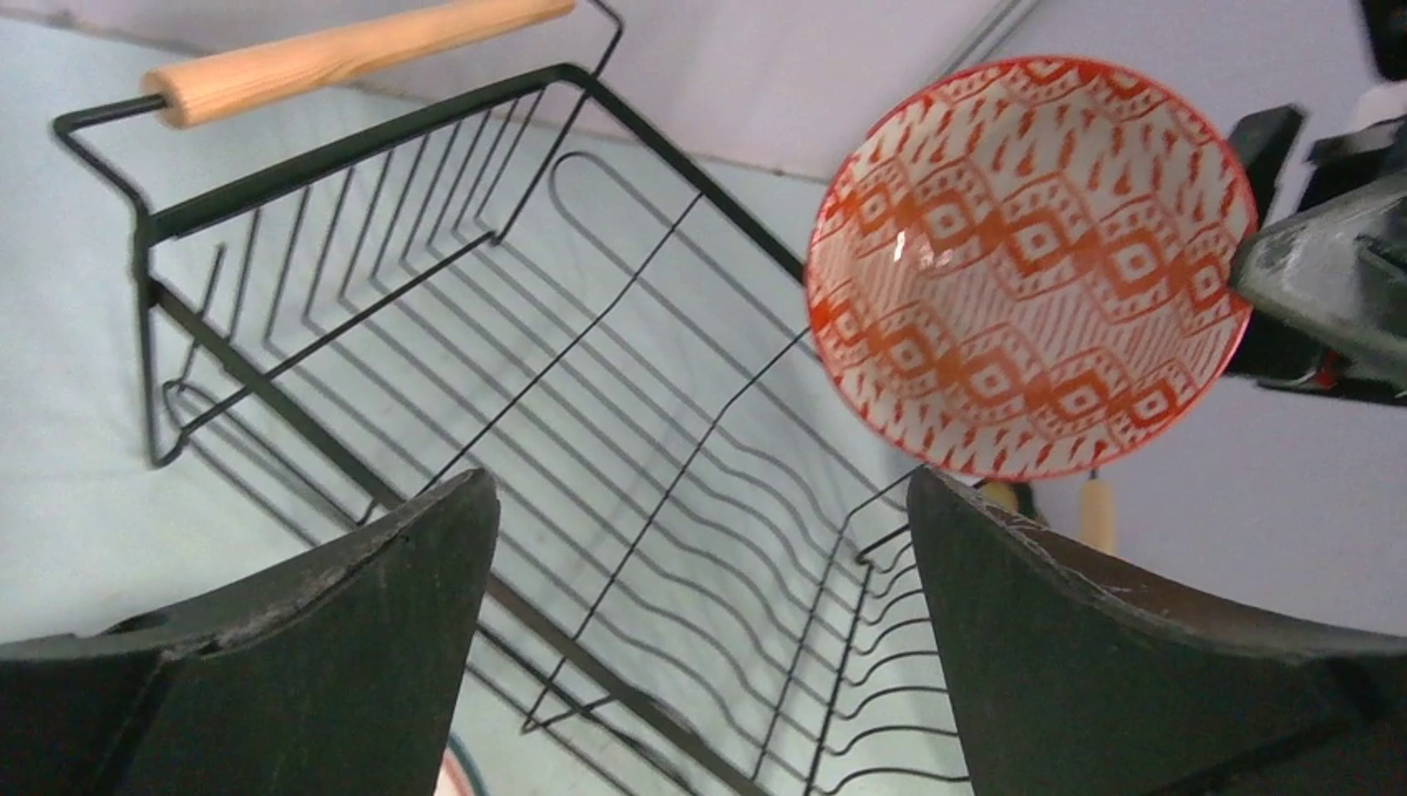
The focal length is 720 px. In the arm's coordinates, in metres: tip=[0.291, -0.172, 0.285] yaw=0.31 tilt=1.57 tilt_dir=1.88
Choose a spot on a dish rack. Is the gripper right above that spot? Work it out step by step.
Dish rack: pixel (485, 291)
Where the gripper would land: (384, 751)
Gap right in the image: about -0.013 m, ignoring height (the point only appears right of the landing spot because of the viewpoint)
Gap up in the image: about 0.294 m
Image right, in the arm's axes = (cos(yaw), sin(yaw)) = (cos(0.31), sin(0.31)) = (0.952, 0.305)
Image up, in the arm's axes = (-sin(yaw), cos(yaw)) = (-0.305, 0.952)
Move = gap right * image right + gap up * image up = -0.013 * (0.952, 0.305) + 0.294 * (-0.305, 0.952) = (-0.102, 0.276) m
Target = tip + move = (0.291, -0.172) + (-0.102, 0.276) = (0.189, 0.104) m
Length of the move = sqrt((-0.102)^2 + 0.276^2) = 0.294 m
Lined up (within 0.02 m)? 0.294 >= 0.02, so no
